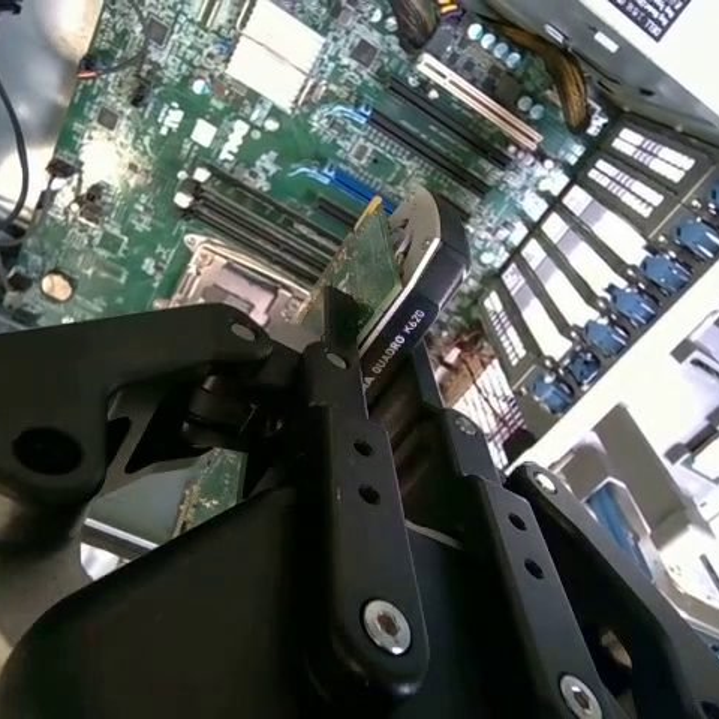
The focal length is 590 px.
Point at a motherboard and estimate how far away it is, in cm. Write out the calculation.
Pixel: (262, 119)
Edges: (54, 160), (569, 167)
Apparent size = √((569 - 54)² + (167 - 160)²) = 515 px
Actual size ≈ 32.2 cm
Depth = focal length × actual size / apparent size = 590 × 32.2 / 515 = 36.9 cm
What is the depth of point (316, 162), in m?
0.37
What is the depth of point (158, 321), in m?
0.10
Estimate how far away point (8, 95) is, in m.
0.35
